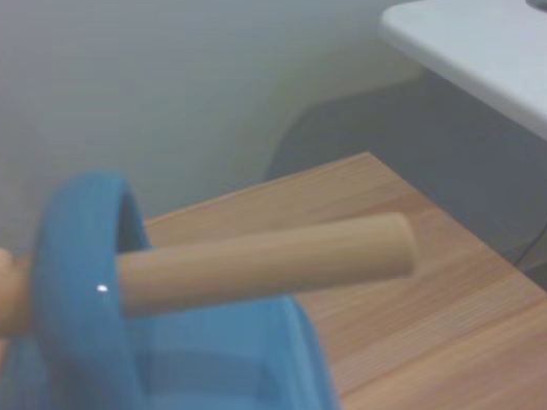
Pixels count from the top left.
closer to camera (the spot at pixel (48, 178) vs the spot at pixel (420, 248)): The spot at pixel (420, 248)
depth reading for the spot at pixel (139, 121): 76.1 centimeters
the spot at pixel (105, 148) vs the spot at pixel (108, 3) depth delta: 10.6 centimeters
farther from lens, the spot at pixel (152, 224) or the spot at pixel (501, 226): The spot at pixel (501, 226)
3D distance between the spot at pixel (501, 226) and the spot at pixel (48, 178): 93.8 centimeters
the spot at pixel (105, 148) ↔ the spot at pixel (420, 248) distance: 45.2 centimeters
